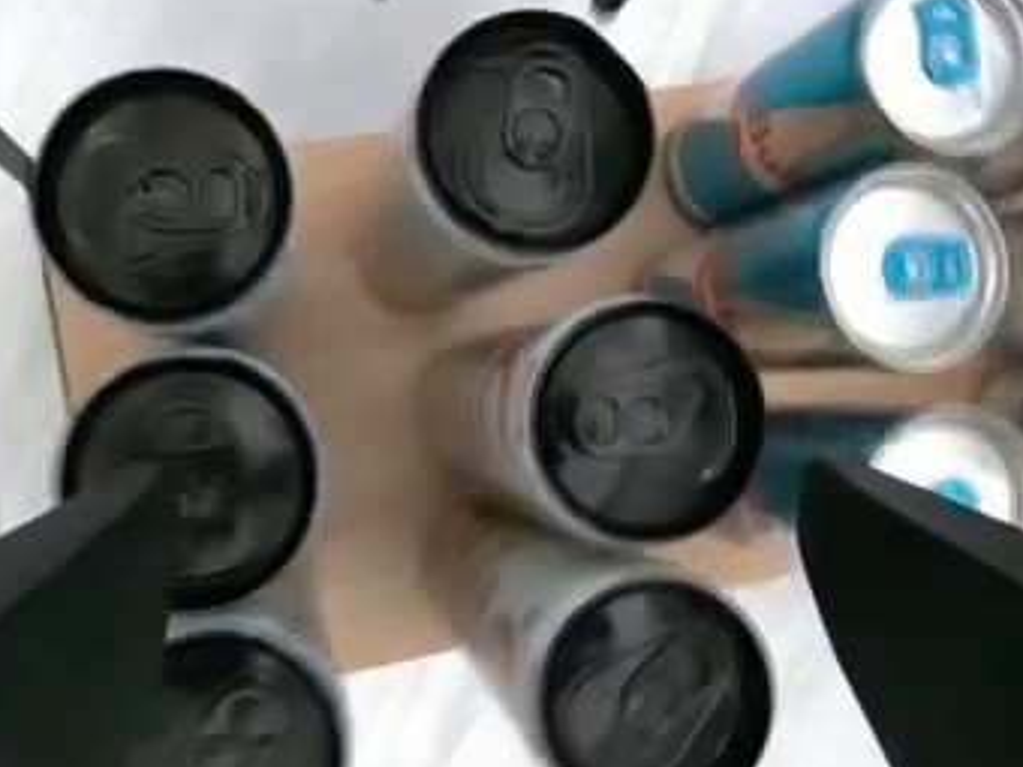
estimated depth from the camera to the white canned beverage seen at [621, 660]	21.6 cm.
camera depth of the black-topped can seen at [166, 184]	20.4 cm.
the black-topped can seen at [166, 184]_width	5.3 cm.
